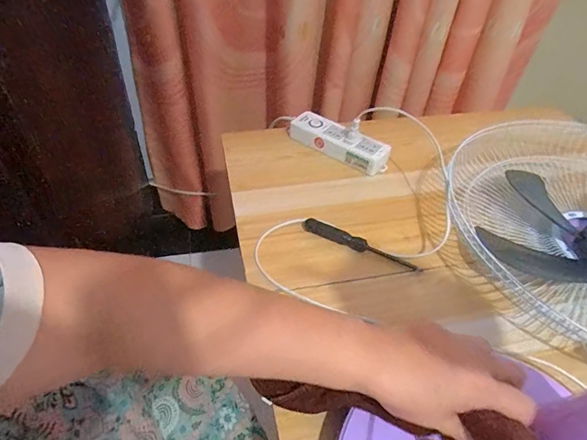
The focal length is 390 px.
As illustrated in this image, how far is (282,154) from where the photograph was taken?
0.65 meters

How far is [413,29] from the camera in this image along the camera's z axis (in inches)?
31.50

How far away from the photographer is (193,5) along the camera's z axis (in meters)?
0.75

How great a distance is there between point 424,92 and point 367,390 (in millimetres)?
782

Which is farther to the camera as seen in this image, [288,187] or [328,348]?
[288,187]

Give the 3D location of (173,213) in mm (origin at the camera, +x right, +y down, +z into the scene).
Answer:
(-370, -20, 1165)

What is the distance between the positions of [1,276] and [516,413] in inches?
13.56

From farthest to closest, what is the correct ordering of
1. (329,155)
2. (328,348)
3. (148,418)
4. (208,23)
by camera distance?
(208,23)
(329,155)
(148,418)
(328,348)

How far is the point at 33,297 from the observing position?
20.2cm

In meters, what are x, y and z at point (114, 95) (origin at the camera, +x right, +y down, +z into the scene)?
(-0.405, -0.282, 0.848)

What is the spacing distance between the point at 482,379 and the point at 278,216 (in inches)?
12.96

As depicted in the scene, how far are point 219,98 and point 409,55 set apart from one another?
0.43m

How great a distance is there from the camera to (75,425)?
15.23 inches

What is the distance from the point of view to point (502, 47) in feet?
2.84

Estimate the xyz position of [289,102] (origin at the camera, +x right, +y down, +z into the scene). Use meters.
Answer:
(-0.010, -0.267, 0.877)

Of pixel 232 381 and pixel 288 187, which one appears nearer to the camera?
pixel 232 381

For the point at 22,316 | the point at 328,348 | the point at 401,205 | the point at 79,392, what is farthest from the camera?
the point at 401,205

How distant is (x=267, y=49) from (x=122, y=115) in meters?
0.38

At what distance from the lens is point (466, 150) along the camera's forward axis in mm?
622

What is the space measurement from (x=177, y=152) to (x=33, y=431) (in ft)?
2.52

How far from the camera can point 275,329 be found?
0.27 meters

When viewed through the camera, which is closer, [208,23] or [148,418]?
[148,418]

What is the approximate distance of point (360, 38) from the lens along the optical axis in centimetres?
81.2
